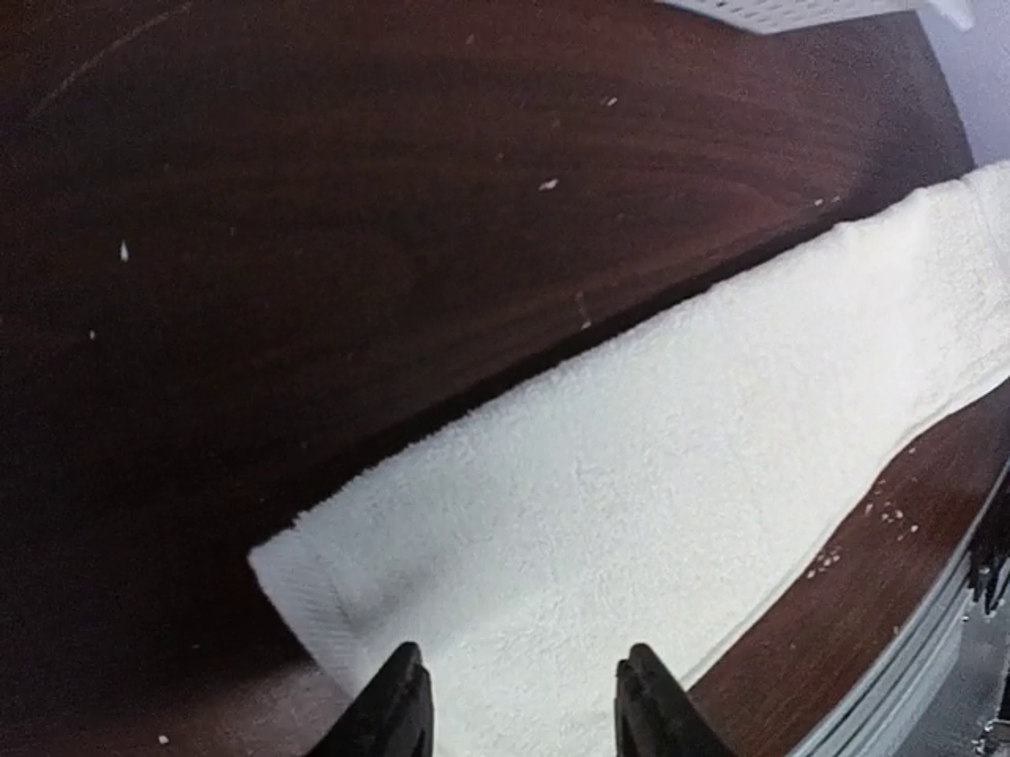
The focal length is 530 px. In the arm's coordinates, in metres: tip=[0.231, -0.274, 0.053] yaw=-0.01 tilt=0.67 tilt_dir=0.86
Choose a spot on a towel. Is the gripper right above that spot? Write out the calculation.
Towel: at (643, 495)
Spot straight below the gripper: (444, 600)
Offset right in the picture ≈ 0.066 m
Offset up in the picture ≈ 0.026 m
Picture right, in the arm's axes = (cos(yaw), sin(yaw)) = (cos(-0.01), sin(-0.01)) = (1.000, -0.010)
Picture up, in the arm's axes = (-sin(yaw), cos(yaw)) = (0.010, 1.000)
Move = offset right * picture right + offset up * picture up = 0.066 * (1.000, -0.010) + 0.026 * (0.010, 1.000) = (0.066, 0.025) m
New position = tip + move = (0.231, -0.274) + (0.066, 0.025) = (0.297, -0.249) m
Distance to move = sqrt(0.066^2 + 0.025^2) = 0.071 m
Lined up (within 0.02 m)? 0.071 >= 0.02, so no
